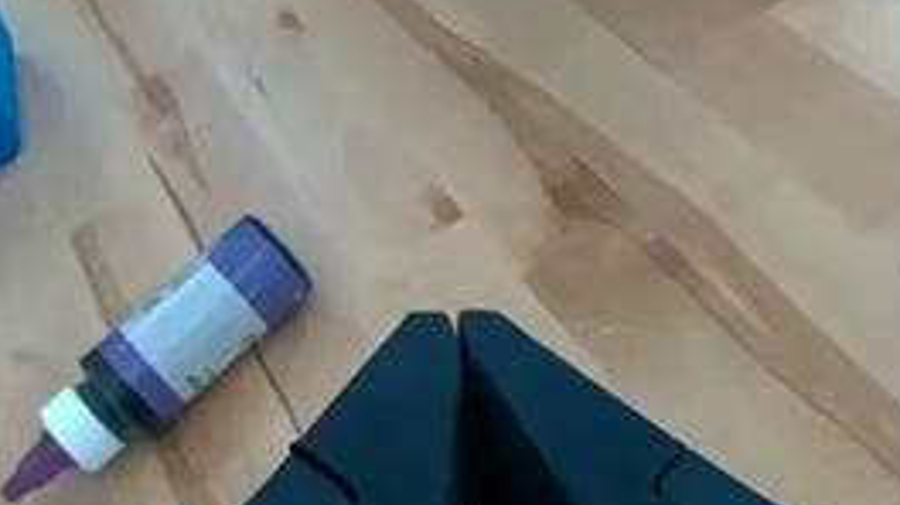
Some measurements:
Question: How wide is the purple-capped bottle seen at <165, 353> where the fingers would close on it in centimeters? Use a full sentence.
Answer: The purple-capped bottle seen at <165, 353> has a width of 3.4cm.

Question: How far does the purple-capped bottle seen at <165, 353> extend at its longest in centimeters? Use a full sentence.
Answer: The true length of the purple-capped bottle seen at <165, 353>, not its pixel size, is 12.0cm.

